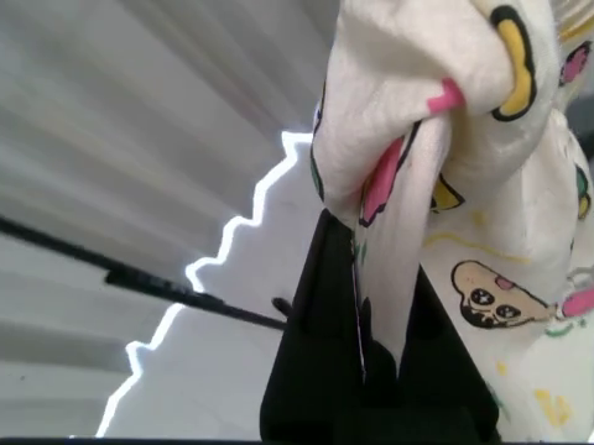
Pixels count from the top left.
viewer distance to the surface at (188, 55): 1.1 m
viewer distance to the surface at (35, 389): 1.3 m
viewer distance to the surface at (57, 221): 1.1 m
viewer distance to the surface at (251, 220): 1.4 m
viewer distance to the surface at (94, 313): 1.3 m
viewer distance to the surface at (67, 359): 1.3 m
